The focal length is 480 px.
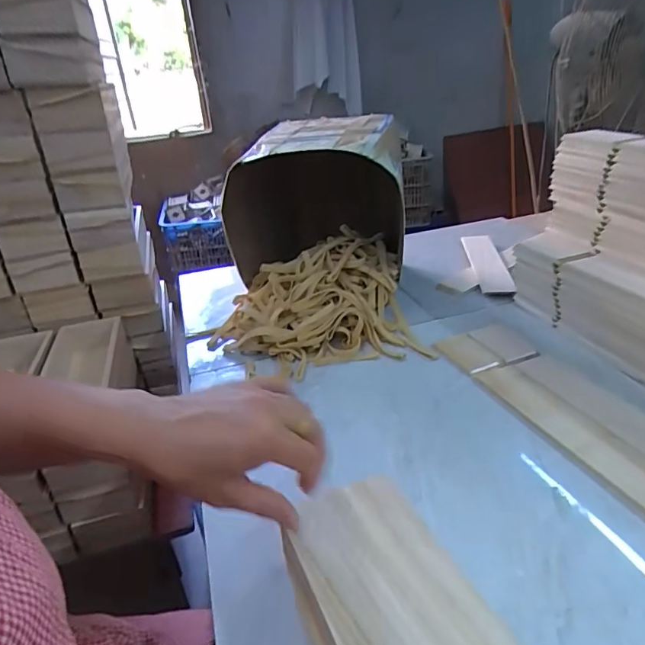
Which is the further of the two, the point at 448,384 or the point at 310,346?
the point at 310,346

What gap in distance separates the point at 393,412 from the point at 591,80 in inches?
42.18

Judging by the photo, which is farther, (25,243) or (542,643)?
(25,243)

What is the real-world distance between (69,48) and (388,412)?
66.9cm

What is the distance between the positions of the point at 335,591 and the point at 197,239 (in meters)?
1.864

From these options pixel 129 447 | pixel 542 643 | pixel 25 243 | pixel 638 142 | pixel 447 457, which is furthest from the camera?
pixel 25 243

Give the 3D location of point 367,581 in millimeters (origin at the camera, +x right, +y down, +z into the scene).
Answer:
(32, 182, 336)

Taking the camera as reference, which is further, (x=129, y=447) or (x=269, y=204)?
(x=269, y=204)

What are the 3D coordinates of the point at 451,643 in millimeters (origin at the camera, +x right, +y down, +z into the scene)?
(80, 199, 298)

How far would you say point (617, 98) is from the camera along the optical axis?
1175 millimetres

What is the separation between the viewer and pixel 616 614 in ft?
1.190

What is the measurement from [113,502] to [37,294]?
1.258 feet

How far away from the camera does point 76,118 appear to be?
0.724 meters

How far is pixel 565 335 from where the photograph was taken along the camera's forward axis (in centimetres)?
70.2

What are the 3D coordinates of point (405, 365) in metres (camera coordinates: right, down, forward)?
(0.117, 0.061, 0.678)

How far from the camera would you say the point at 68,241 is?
31.89 inches

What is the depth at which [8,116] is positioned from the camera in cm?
70.1

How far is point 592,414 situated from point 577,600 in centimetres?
22.7

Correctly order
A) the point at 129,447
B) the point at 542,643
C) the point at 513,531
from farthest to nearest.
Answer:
the point at 513,531, the point at 542,643, the point at 129,447

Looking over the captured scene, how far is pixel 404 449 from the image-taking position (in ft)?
1.751

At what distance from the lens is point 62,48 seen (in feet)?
2.214

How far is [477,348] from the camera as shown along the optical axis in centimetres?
68.3

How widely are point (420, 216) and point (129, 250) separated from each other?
166.1 centimetres
